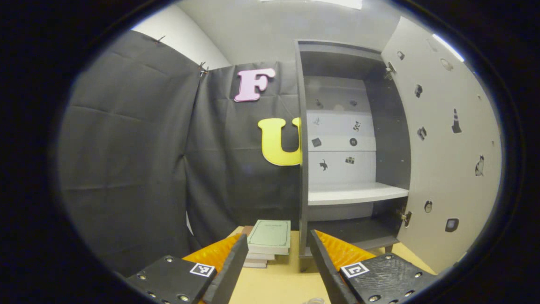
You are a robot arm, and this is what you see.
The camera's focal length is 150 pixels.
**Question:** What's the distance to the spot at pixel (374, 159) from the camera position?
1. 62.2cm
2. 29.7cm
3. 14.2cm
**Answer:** 1

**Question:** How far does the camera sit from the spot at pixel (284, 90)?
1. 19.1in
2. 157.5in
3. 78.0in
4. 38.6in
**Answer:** 4

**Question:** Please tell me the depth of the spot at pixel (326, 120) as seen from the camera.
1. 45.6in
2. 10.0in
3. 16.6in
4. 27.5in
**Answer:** 4

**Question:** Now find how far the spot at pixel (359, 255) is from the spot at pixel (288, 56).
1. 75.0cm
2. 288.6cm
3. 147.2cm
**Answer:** 2

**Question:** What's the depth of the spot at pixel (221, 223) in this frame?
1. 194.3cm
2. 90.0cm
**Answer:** 2

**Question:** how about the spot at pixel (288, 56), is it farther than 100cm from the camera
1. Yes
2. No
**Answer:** 1

